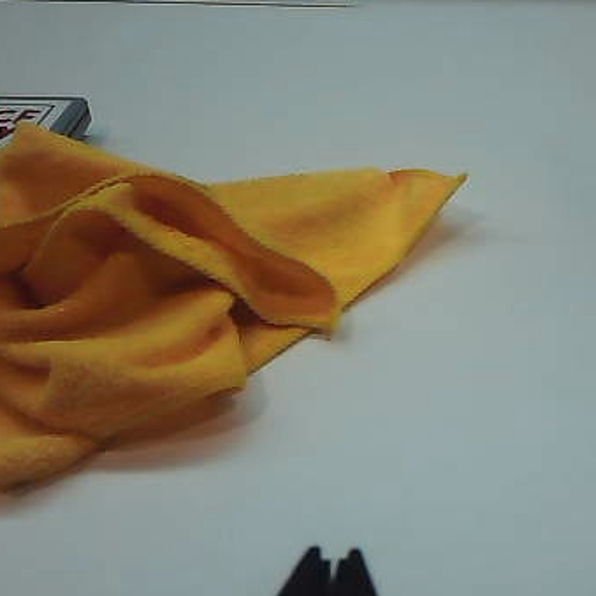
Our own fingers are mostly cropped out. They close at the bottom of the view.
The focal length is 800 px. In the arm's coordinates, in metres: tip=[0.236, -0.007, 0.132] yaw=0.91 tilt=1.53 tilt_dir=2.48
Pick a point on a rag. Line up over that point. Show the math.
Rag: at (120, 299)
Where the gripper would land: below the picture
Gap right in the picture ≈ -0.096 m
Gap up in the picture ≈ 0.170 m
Picture right, in the arm's axes = (cos(yaw), sin(yaw)) = (cos(0.91), sin(0.91)) = (0.614, 0.790)
Picture up, in the arm's axes = (-sin(yaw), cos(yaw)) = (-0.790, 0.614)
Move = gap right × picture right + gap up × picture up = -0.096 × (0.614, 0.790) + 0.170 × (-0.790, 0.614) = (-0.193, 0.029) m
New position = tip + move = (0.236, -0.007) + (-0.193, 0.029) = (0.043, 0.022) m
Distance to move = √((-0.193)² + 0.029²) = 0.195 m
Lined up before moving (within 0.02 m)? 0.195 ≥ 0.02, so no
